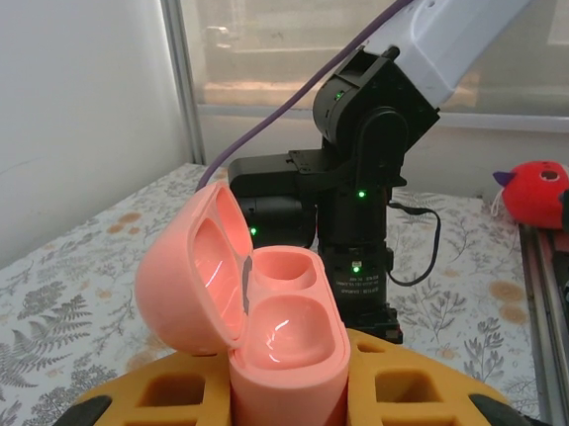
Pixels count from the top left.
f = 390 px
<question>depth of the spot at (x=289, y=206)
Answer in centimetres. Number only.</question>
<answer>28.5</answer>
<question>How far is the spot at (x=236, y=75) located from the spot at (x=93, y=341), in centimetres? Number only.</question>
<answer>64.4</answer>
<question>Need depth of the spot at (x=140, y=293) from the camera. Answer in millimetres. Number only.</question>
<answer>69</answer>
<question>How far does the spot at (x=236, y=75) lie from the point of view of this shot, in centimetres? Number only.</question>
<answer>87.9</answer>
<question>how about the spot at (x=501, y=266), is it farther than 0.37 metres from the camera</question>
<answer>Yes</answer>
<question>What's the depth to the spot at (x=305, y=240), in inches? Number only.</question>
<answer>11.8</answer>
